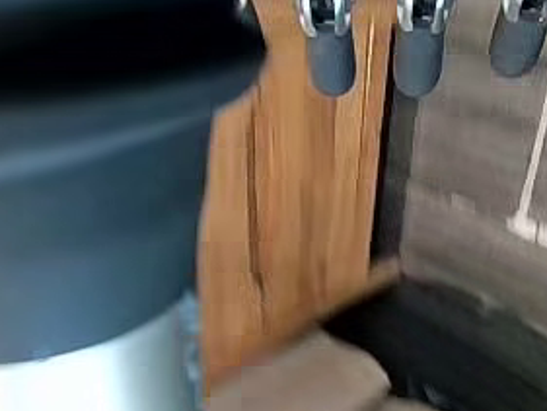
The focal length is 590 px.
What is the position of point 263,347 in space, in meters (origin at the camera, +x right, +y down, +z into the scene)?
(-0.011, 0.185, 0.770)

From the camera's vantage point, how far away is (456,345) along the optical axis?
33.70 inches

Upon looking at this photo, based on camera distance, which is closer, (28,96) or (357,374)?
(28,96)

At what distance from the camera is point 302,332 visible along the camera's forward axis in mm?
811

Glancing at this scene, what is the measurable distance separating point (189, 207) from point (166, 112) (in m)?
0.016

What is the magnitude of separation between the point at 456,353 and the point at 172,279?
0.860m

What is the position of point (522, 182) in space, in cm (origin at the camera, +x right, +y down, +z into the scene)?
(32.3, -3.2, 72.4)

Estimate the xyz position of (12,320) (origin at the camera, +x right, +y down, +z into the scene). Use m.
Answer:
(-0.029, 0.013, 0.072)

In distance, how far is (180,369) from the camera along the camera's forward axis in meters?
0.089

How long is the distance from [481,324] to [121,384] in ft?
2.670

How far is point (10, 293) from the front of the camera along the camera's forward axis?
0.069 m

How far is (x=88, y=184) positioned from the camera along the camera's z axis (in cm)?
6.5

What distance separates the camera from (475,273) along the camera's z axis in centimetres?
80.5

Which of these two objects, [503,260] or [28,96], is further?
[503,260]

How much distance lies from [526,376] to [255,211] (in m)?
0.449

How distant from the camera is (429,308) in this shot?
88.3 centimetres

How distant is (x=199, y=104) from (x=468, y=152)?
76.3 centimetres

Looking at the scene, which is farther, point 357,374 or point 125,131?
point 357,374

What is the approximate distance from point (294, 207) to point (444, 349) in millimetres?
354

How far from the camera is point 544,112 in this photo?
685 mm

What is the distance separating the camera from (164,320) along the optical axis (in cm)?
8.2
